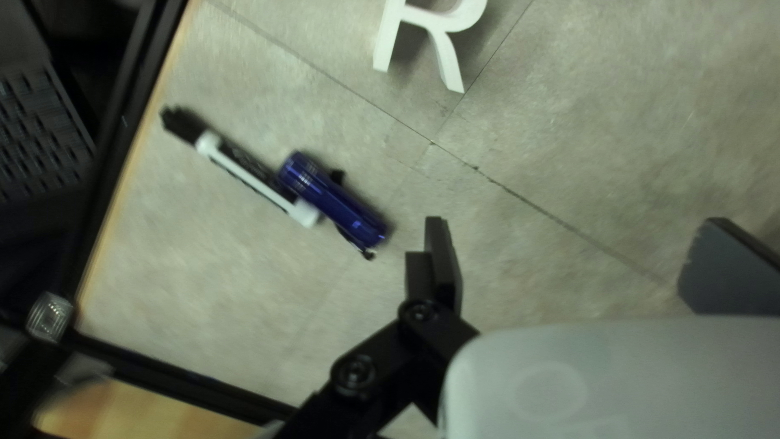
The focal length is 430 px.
Along its longest axis, the blue flashlight measures 0.088 metres.
The true width of the blue flashlight is 0.022 metres.
Seen from the camera, the white-and-black marker lies at a depth of 0.301 metres.
The blue flashlight near column 328, row 199 lies at a distance from the white-and-black marker near column 252, row 175 of about 0.055 metres.
